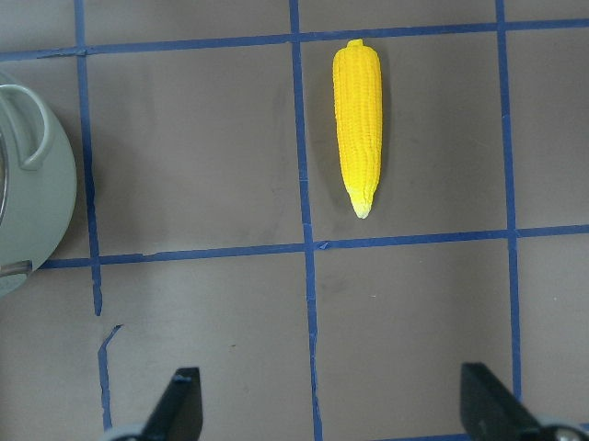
I'd like the distance from the camera to the surface at (124, 416). Report lengths in meters. Digits only.
0.493
I'd like the distance from the camera to the surface at (443, 98). Report lengths in meters. Digits only.
0.487
I'd like the distance from the camera to the surface at (225, 80). Report lengths in meters. Digits only.
0.482
I'd like the distance from the camera to the surface at (78, 27). Report lengths in meters. Digits only.
0.477
I'd like the distance from the camera to the surface at (473, 387). Report lengths in meters. Digits only.
0.134
